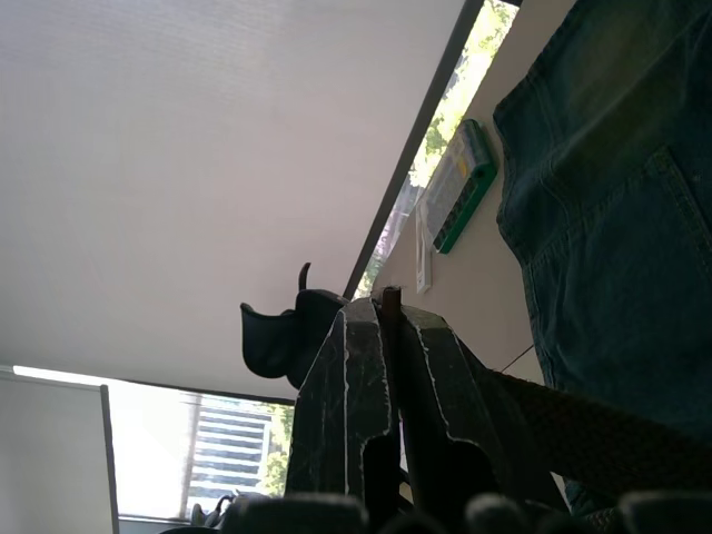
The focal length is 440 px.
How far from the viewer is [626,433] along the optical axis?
9.2 cm

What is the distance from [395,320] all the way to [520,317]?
0.341 metres

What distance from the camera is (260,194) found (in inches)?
37.80

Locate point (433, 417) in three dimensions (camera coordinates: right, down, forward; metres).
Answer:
(0.011, 0.022, 0.061)

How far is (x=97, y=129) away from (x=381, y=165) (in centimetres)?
56.0

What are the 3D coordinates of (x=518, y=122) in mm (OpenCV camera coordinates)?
(172, -150, 457)

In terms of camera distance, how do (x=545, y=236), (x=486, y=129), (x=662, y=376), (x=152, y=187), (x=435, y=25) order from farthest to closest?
(x=152, y=187) > (x=435, y=25) > (x=486, y=129) > (x=545, y=236) > (x=662, y=376)

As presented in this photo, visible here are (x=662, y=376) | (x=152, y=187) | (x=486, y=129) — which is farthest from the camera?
(x=152, y=187)

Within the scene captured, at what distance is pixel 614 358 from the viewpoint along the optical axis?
0.276 meters

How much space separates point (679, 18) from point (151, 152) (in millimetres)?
870

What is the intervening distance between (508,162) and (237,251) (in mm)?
786

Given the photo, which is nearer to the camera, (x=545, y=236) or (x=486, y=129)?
(x=545, y=236)

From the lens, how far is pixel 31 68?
75.0 cm

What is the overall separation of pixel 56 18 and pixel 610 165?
82.6cm

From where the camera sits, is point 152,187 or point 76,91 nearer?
point 76,91

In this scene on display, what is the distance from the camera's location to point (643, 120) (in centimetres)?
28.6

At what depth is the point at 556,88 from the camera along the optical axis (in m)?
0.406

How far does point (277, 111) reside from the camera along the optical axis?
81.4 centimetres

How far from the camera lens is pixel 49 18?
68.7cm

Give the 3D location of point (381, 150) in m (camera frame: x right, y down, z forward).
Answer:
(0.049, -0.225, 0.860)

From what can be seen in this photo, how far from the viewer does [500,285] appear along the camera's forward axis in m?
0.444

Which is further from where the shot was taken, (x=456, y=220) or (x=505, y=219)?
(x=456, y=220)

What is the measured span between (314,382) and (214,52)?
79.9cm
